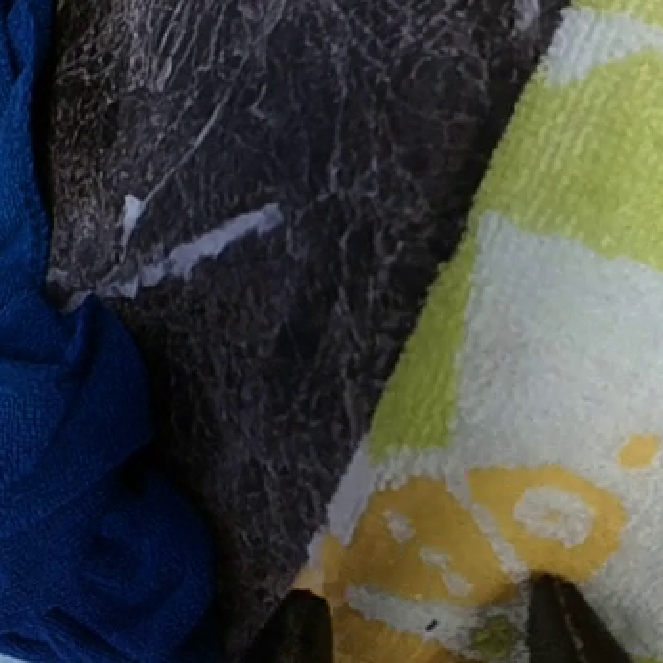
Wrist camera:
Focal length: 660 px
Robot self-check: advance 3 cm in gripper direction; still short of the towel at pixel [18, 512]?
no
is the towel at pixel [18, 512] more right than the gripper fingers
no
